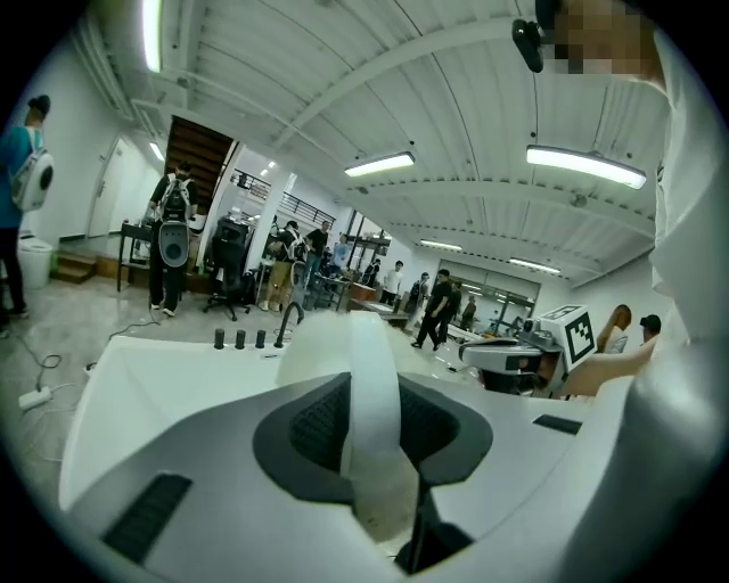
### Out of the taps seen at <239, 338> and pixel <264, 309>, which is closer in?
The taps seen at <239, 338> is closer.

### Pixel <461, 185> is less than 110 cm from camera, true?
no

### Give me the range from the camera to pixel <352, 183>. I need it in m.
Estimated at 3.37 m.

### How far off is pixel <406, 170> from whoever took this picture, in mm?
Somewhere near 2390 mm.

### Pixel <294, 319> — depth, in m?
Approximately 2.77 m.

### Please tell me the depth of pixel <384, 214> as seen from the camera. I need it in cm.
It's roughly 464 cm from the lens.

